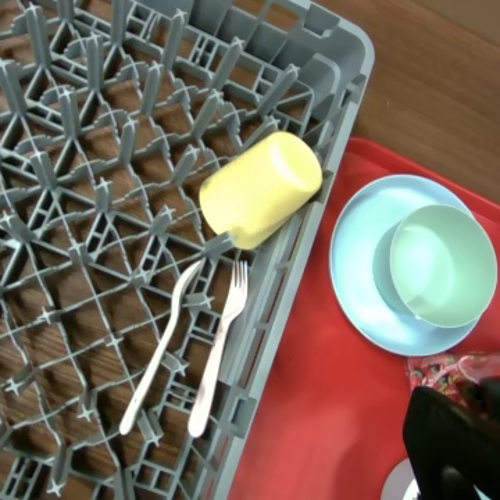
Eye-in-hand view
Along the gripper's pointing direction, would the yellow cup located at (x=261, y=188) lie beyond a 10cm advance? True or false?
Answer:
true
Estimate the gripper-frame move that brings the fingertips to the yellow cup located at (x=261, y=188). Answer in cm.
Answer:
The TCP reaches the yellow cup located at (x=261, y=188) after a tool-frame translation of 5.6cm right, 3.9cm down and 26.8cm forward.
